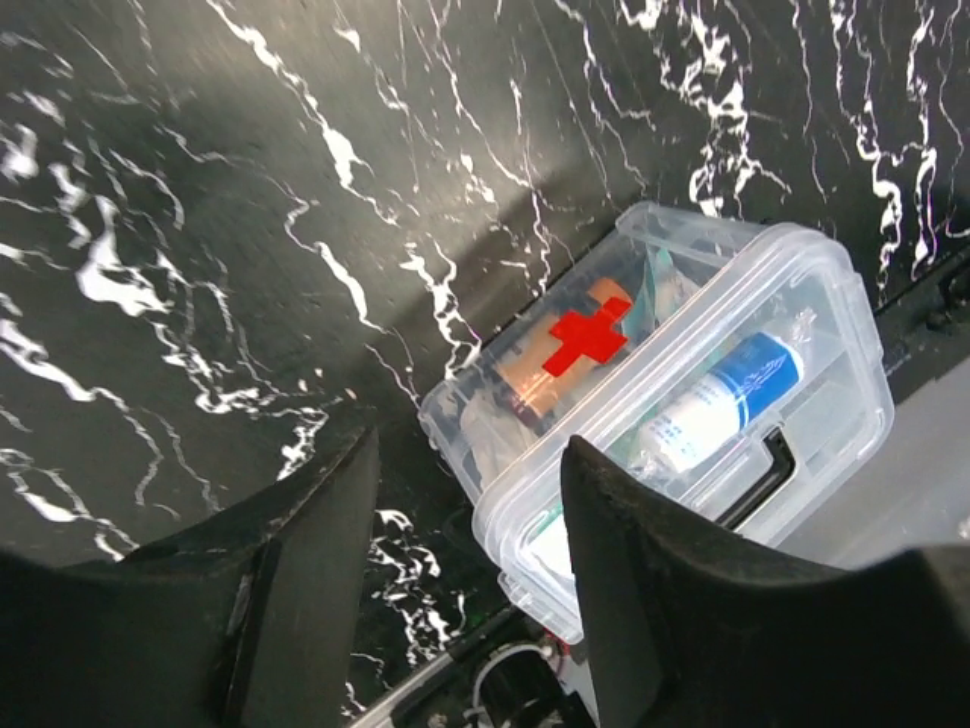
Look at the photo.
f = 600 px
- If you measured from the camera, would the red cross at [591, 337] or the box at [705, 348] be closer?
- The box.
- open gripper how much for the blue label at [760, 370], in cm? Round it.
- 4 cm.
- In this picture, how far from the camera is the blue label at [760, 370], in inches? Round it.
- 11 in.
